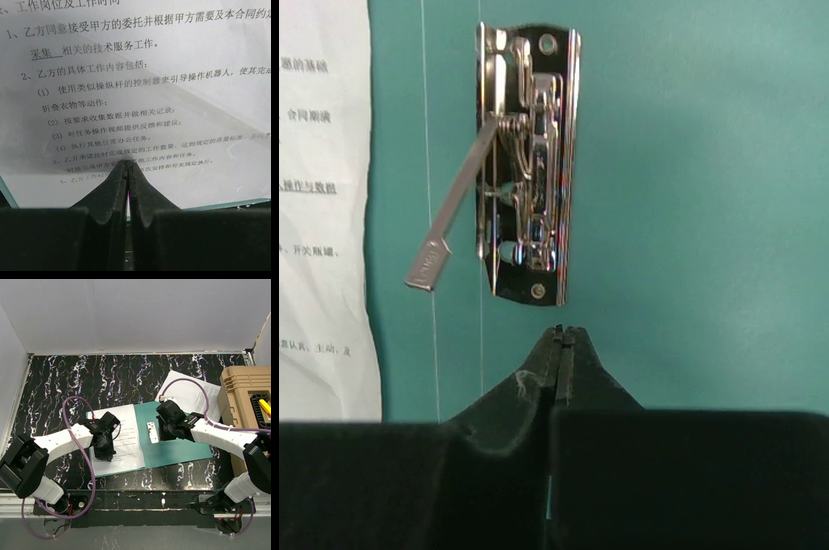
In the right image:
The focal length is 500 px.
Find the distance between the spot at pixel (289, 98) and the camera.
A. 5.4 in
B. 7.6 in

B

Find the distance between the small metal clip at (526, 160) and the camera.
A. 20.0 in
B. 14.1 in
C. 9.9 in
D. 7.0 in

D

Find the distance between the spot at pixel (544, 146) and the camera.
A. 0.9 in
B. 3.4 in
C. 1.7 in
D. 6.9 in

D

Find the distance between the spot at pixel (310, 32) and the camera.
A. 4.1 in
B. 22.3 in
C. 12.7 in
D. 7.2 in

D

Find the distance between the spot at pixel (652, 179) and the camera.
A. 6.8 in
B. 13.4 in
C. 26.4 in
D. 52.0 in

A

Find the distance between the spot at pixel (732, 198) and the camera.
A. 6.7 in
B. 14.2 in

A

